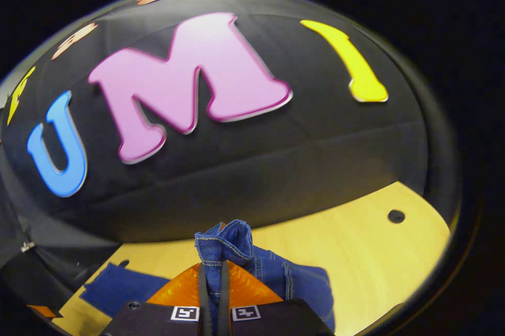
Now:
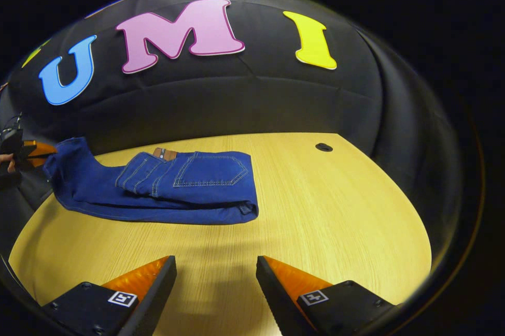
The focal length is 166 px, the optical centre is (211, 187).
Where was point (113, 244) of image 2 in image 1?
out of view
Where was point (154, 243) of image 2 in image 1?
out of view
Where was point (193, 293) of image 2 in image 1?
out of view
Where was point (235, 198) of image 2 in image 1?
out of view
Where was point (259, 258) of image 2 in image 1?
out of view
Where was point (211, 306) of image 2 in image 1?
out of view
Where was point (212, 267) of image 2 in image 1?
out of view
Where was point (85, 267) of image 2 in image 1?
out of view
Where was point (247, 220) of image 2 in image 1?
out of view
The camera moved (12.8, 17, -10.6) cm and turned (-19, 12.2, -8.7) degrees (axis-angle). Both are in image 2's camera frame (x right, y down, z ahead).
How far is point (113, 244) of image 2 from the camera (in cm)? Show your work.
Match in image 1: out of view, so can't triangulate
Depth: about 24.8 cm
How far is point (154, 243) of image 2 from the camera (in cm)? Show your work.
Match in image 1: out of view, so can't triangulate
Depth: about 24.5 cm
